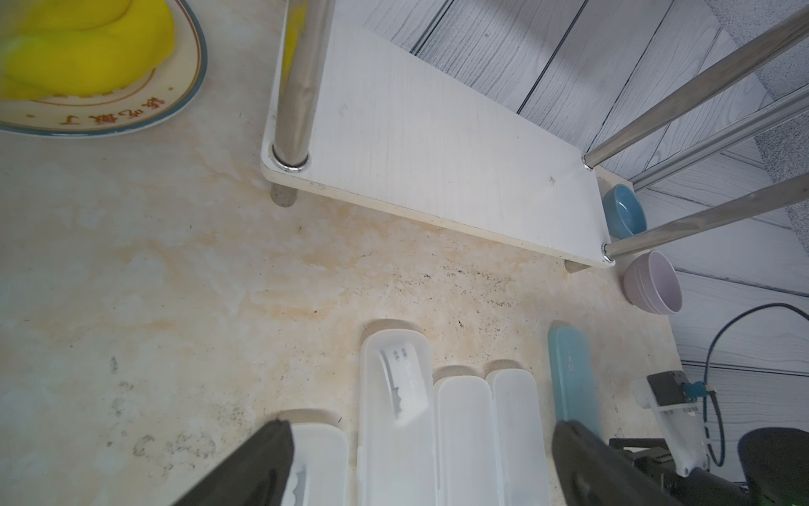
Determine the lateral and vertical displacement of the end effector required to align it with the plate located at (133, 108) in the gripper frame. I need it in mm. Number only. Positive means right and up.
(-229, +93)
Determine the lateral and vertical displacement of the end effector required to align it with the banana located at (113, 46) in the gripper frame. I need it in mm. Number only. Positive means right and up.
(-209, +128)
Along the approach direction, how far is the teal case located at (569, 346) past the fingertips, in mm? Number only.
276
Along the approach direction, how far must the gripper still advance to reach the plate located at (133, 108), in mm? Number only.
199
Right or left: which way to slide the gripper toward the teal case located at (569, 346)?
right
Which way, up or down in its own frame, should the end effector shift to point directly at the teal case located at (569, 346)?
down
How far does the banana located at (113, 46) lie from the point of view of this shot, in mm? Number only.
198
